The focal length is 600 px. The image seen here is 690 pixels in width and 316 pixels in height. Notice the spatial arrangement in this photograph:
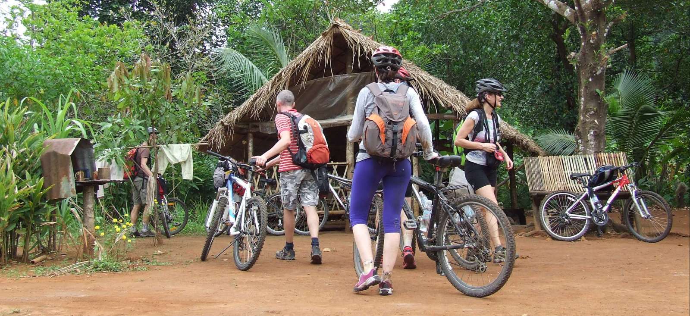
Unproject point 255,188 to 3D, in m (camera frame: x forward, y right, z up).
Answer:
(10.45, -1.56, -0.53)

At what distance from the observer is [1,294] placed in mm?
4211

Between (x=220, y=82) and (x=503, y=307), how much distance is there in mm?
14635

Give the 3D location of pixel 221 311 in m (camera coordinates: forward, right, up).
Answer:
(3.54, -0.73, -0.91)

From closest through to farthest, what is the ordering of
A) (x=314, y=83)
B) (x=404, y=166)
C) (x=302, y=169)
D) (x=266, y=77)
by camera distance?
(x=404, y=166)
(x=302, y=169)
(x=314, y=83)
(x=266, y=77)

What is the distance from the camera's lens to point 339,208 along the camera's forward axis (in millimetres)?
10602

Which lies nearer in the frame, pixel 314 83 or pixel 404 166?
pixel 404 166

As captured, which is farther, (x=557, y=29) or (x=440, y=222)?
(x=557, y=29)

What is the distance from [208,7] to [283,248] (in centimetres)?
1529

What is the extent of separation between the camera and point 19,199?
17.9ft

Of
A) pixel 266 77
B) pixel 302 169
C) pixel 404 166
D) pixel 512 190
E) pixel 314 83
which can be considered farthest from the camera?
pixel 266 77

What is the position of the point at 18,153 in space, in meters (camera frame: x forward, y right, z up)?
(5.54, -3.02, 0.04)

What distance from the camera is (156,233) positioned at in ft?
25.4

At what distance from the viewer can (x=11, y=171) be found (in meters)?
5.32

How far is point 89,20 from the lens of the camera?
1351cm

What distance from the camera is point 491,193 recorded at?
5168mm

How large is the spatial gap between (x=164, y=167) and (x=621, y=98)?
8.36 m

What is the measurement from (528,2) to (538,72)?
216 centimetres

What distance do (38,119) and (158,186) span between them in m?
3.64

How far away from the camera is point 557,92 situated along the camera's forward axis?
1423cm

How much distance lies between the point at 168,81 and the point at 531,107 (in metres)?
10.8

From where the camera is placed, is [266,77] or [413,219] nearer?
[413,219]

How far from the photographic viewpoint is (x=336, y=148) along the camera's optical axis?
1276cm
